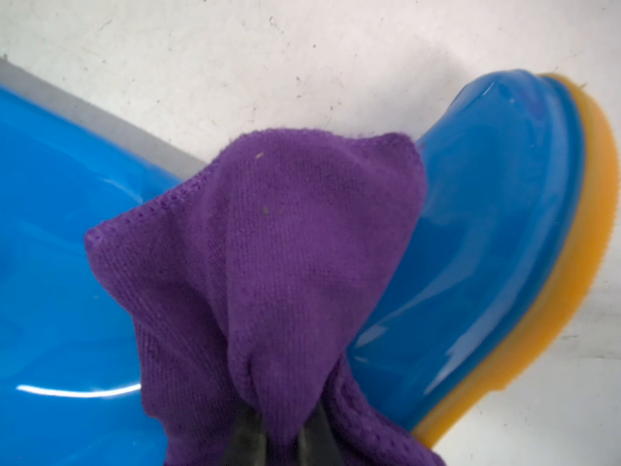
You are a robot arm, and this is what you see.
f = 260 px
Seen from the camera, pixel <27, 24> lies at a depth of 11 centimetres.
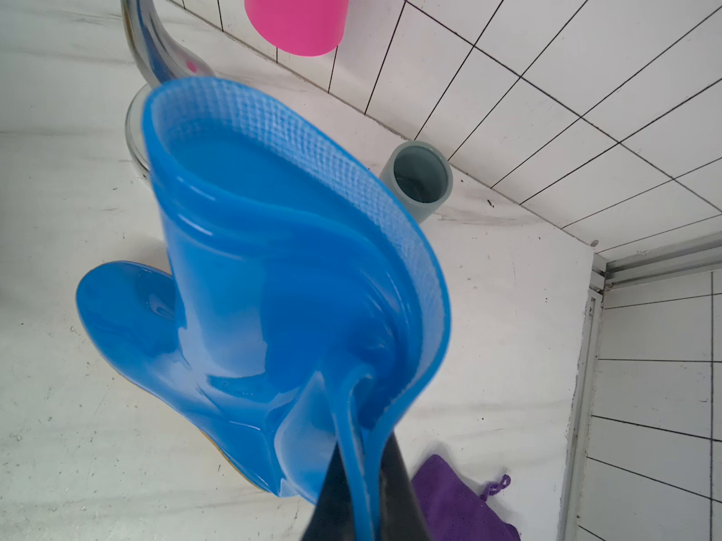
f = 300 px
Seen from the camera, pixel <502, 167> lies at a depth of 41 centimetres.
